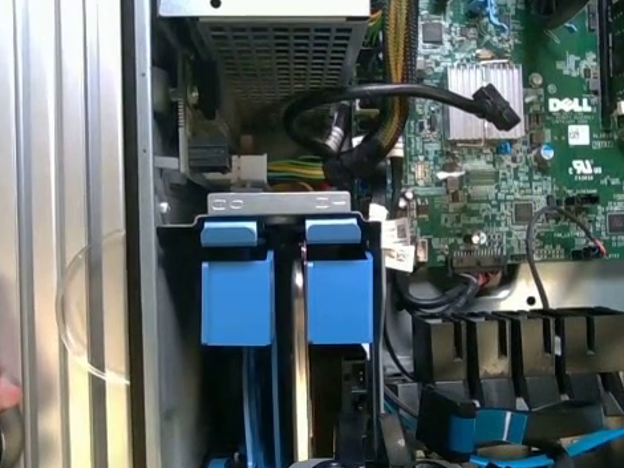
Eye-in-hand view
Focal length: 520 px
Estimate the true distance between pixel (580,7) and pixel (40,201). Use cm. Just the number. 32.0
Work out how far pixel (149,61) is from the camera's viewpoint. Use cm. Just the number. 15.0
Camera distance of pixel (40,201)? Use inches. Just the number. 12.7
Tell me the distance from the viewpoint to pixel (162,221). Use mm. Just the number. 163
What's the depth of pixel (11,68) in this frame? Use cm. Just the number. 32.2
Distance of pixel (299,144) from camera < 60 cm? yes
